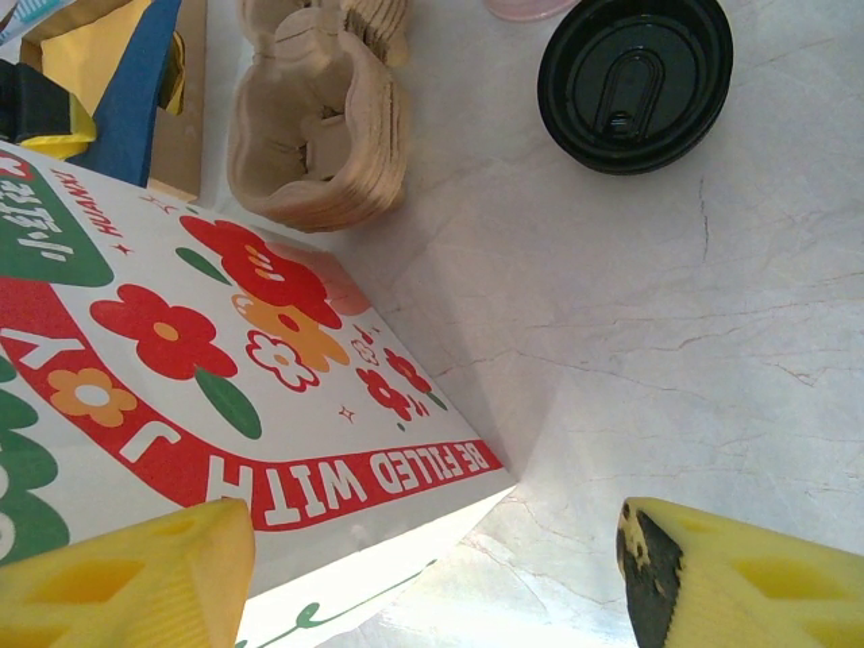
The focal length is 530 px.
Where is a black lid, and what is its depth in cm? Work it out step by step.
Pixel: (635, 70)
Endpoints: (537, 87), (728, 87)
Span in pixels = 728 - 537 = 191 px
True span: about 9.0 cm
Depth = focal length * true span / span in pixels = 530 * 9.0 / 191 = 25.0 cm
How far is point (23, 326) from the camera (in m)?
0.13
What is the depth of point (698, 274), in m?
0.27
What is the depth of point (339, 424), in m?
0.20
